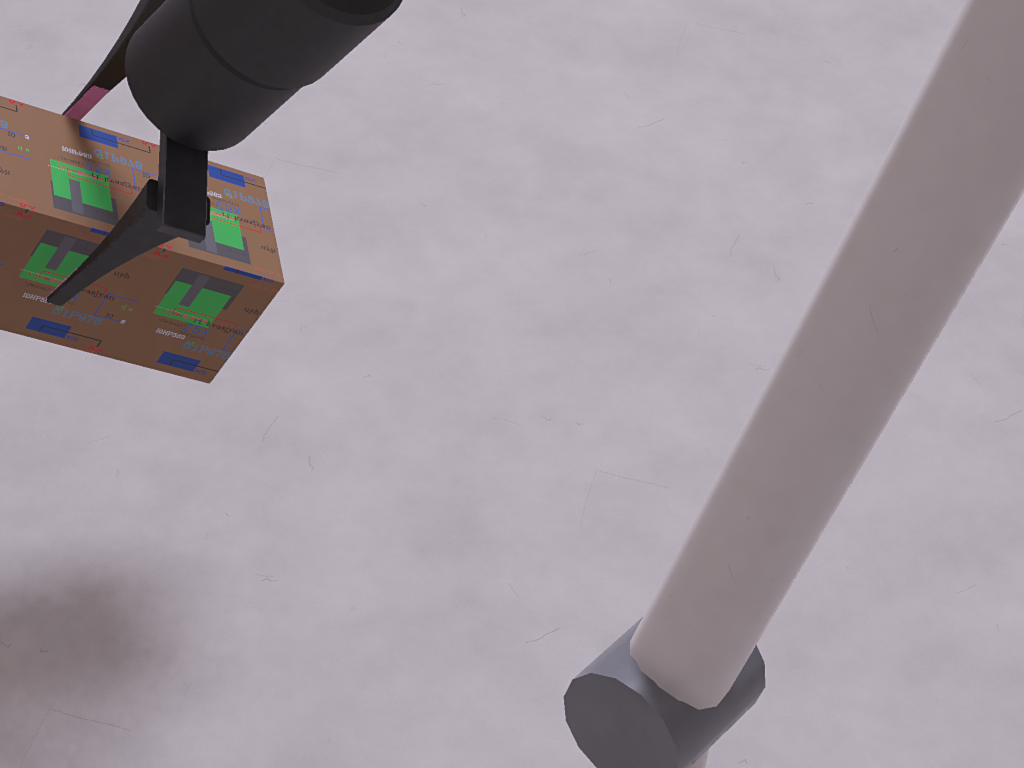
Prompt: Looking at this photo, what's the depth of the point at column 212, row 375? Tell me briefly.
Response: Approximately 1.16 m.

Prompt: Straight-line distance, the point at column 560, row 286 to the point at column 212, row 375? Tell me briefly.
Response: Roughly 0.36 m.

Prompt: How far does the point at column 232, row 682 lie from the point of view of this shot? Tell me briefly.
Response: 1.22 m or so.

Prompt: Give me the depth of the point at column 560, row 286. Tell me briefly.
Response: I'd estimate 1.48 m.

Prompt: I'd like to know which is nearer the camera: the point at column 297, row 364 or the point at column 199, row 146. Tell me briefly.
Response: It looks like the point at column 199, row 146 is nearer.

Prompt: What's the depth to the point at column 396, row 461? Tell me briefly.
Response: 1.35 m or so.

